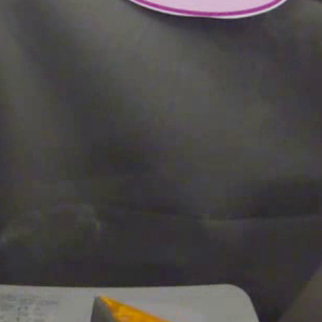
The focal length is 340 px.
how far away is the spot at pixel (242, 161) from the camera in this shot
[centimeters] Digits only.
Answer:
31.4
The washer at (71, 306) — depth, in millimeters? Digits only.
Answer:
284
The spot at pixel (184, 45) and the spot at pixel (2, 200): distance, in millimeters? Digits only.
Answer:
224
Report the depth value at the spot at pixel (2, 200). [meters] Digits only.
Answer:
0.289
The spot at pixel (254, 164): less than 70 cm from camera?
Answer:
yes
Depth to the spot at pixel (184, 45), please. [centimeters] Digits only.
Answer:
26.4
